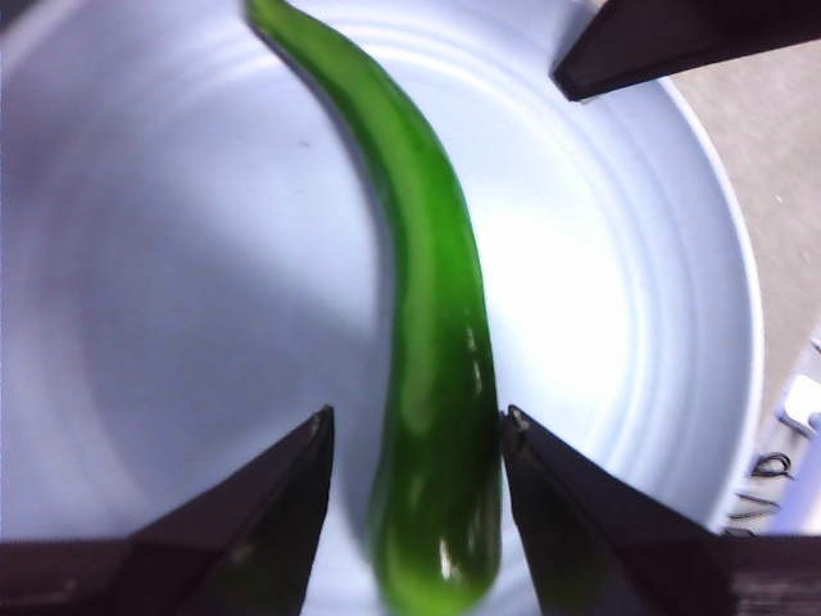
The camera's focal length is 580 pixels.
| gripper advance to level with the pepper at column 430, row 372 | 2.8 cm. |
